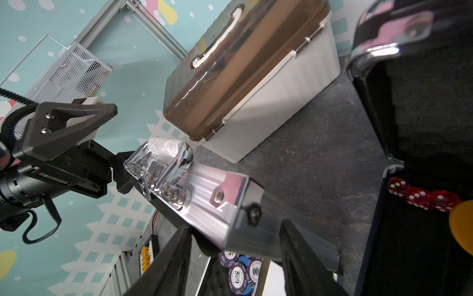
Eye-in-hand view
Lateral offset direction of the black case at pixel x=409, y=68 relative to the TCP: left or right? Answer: right
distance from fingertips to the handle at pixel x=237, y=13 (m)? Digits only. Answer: 0.348
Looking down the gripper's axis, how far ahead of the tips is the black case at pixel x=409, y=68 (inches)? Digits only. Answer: 1.5
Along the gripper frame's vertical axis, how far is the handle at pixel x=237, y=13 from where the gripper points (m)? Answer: up: 0.152
